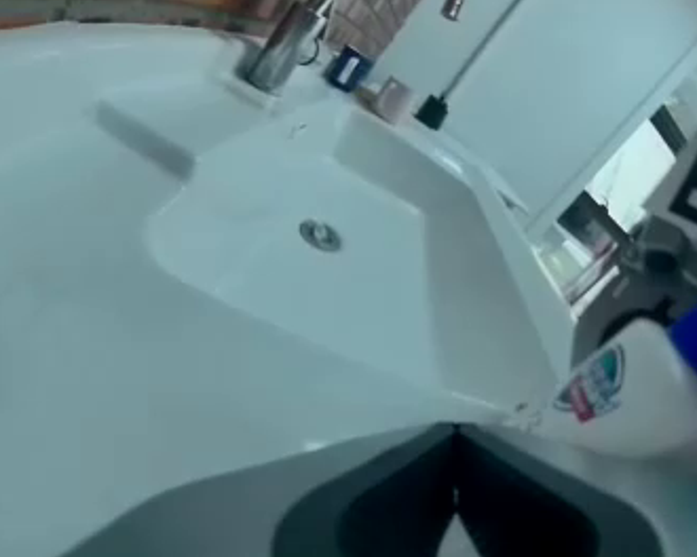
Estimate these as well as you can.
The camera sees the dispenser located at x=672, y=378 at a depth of 2 inches.
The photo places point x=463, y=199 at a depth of 25 inches.
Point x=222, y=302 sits 6 inches from the camera.
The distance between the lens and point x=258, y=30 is 14 inches.
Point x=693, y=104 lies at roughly 47 inches from the camera.
